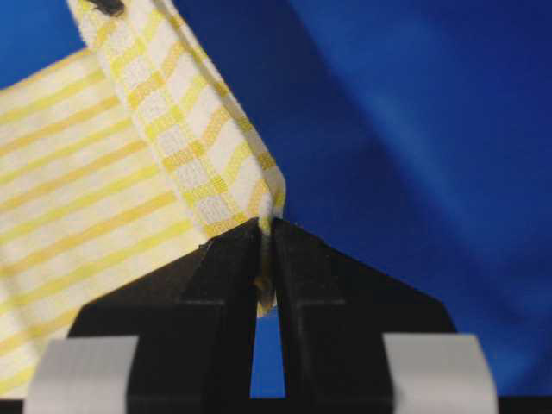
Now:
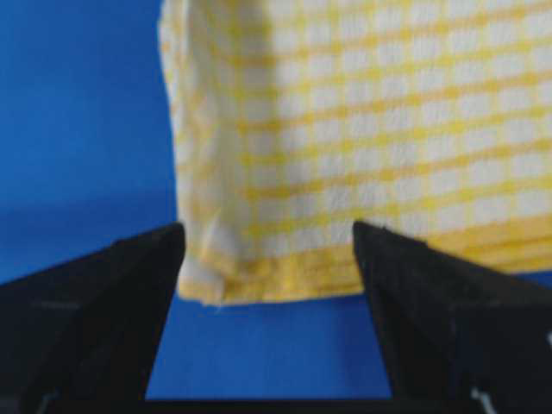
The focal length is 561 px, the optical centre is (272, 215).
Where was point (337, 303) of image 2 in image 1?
out of view
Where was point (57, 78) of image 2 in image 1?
out of view
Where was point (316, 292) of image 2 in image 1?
out of view
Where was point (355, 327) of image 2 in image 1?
out of view
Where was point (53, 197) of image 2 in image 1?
out of view
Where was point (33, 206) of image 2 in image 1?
out of view
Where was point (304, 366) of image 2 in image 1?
out of view
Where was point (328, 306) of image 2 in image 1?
out of view
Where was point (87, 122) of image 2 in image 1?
out of view
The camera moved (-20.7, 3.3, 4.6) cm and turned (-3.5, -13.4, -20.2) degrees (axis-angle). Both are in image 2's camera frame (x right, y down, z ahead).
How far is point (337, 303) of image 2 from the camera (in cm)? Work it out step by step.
Same point in image 1: out of view, so can't triangulate
Depth ~ 20.1 cm
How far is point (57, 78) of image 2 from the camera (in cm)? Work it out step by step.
Same point in image 1: out of view, so can't triangulate
Depth ~ 24.6 cm
